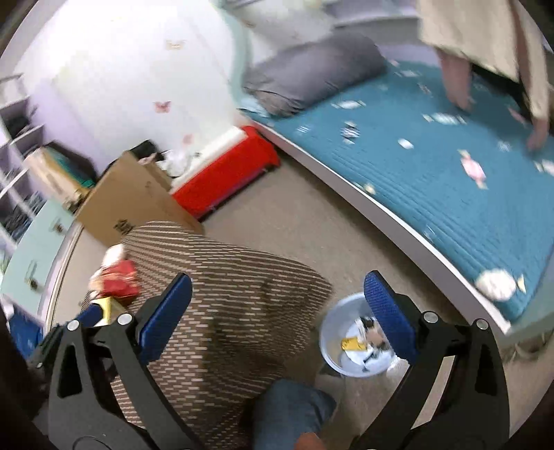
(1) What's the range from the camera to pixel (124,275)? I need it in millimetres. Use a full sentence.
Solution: Pixel (124,275) appears at a camera distance of 297 millimetres.
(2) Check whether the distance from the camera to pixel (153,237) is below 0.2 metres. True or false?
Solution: False
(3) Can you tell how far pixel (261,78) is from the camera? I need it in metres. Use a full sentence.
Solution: Pixel (261,78) has a depth from the camera of 1.173 metres.
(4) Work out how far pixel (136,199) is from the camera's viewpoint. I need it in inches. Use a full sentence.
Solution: Measured from the camera, pixel (136,199) is 37.9 inches away.
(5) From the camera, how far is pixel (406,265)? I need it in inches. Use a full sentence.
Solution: Along the camera's viewing axis, pixel (406,265) is 30.2 inches out.
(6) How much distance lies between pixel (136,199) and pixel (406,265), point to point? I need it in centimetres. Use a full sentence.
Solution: Taking depth into account, pixel (136,199) and pixel (406,265) are 135.0 centimetres apart.
